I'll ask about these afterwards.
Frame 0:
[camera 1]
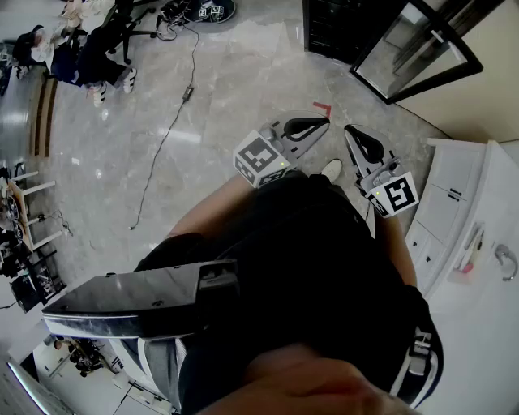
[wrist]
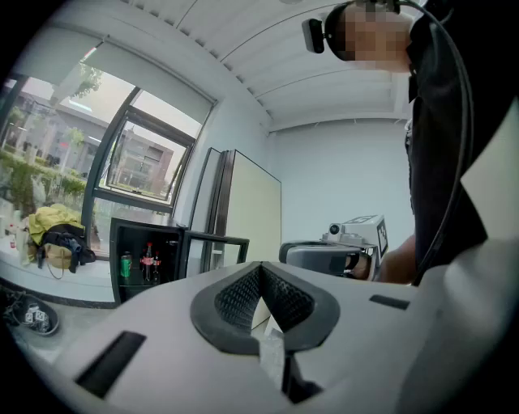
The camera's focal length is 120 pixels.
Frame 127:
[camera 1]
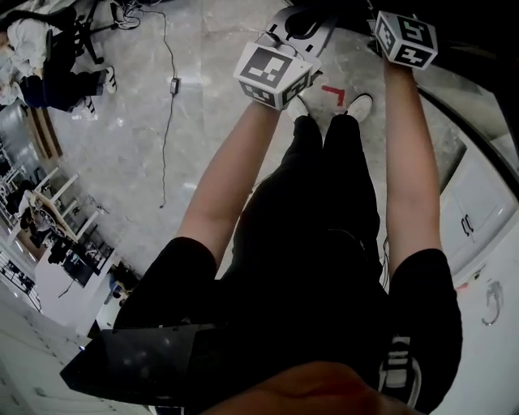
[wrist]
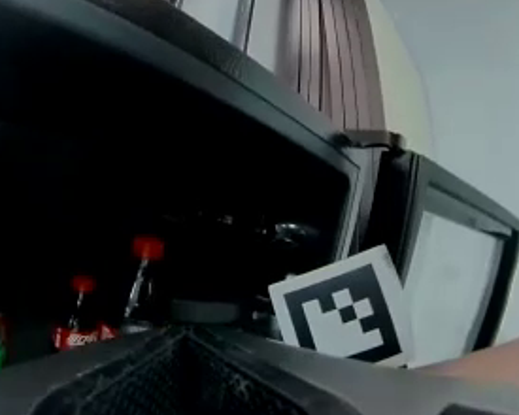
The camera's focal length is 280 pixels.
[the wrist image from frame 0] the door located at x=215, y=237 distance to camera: 0.7 m
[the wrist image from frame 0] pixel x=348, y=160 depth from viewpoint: 1.3 m
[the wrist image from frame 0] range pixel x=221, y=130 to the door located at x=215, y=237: 1.3 m
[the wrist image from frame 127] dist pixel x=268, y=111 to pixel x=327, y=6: 0.9 m
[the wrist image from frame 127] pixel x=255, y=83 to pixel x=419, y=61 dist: 1.7 m
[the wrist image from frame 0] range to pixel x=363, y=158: 1.2 m
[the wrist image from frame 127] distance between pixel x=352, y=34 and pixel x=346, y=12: 0.1 m
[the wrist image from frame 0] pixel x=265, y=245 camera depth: 1.3 m
